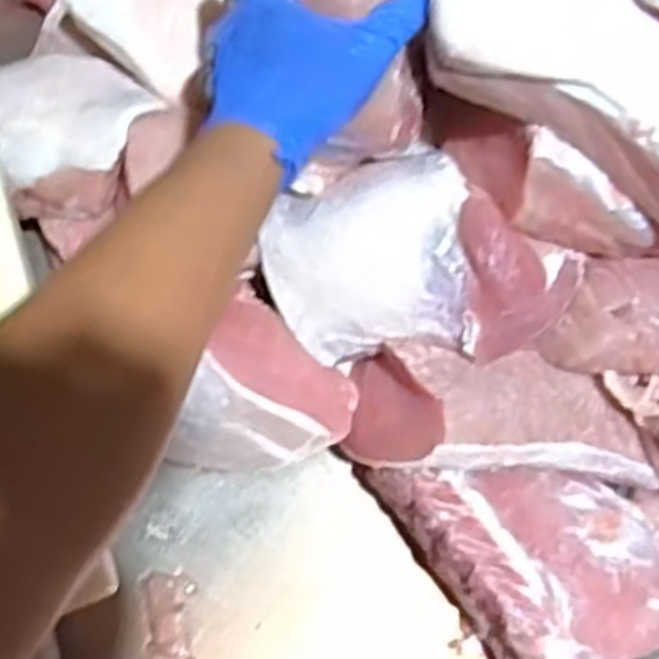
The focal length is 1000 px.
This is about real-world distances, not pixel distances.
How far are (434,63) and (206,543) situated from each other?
1.060 ft

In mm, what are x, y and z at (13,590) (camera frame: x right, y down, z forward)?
(-96, 79, 311)

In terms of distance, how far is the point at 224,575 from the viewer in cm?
62.1

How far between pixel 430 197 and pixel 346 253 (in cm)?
5.5

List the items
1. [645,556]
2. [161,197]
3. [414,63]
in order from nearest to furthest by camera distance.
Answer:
[161,197] < [414,63] < [645,556]

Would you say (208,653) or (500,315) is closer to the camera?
(500,315)

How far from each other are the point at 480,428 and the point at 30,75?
0.369 meters

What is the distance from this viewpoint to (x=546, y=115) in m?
0.486

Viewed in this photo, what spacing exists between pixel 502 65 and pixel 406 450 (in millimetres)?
217

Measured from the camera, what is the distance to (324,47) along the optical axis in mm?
440

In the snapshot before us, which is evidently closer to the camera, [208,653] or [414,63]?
[414,63]

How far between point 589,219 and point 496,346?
84mm

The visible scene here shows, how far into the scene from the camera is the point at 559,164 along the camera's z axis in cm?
50.5

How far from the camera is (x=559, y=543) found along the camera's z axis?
56.5 cm

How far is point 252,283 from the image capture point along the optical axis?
0.587 meters

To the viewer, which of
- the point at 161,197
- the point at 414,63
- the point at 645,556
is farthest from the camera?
the point at 645,556

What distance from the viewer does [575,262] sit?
0.554m

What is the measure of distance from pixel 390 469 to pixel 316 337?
0.291ft

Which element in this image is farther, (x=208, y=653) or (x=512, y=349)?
(x=208, y=653)

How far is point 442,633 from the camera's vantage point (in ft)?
2.014

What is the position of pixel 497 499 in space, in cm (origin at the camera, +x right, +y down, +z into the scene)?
(9.6, 9.5, 57.7)

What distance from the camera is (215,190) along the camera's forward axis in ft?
1.289

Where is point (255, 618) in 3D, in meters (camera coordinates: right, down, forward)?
(-0.045, 0.172, 0.613)
